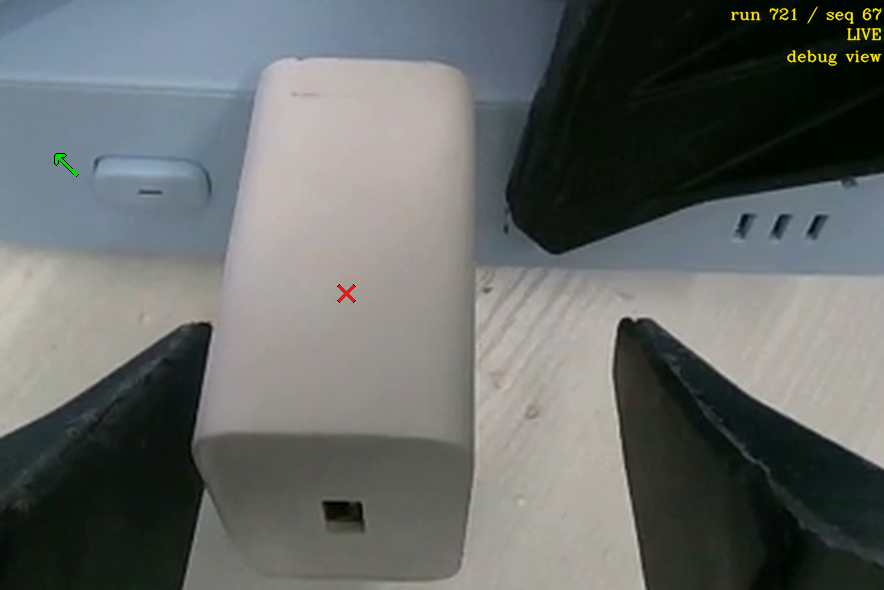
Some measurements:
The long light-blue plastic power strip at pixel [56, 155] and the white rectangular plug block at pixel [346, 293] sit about 66 millimeters from each other.
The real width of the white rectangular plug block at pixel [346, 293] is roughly 32 millimeters.
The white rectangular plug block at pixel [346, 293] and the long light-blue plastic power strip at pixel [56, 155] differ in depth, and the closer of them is the white rectangular plug block.
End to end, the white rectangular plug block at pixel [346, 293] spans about 77 millimeters.
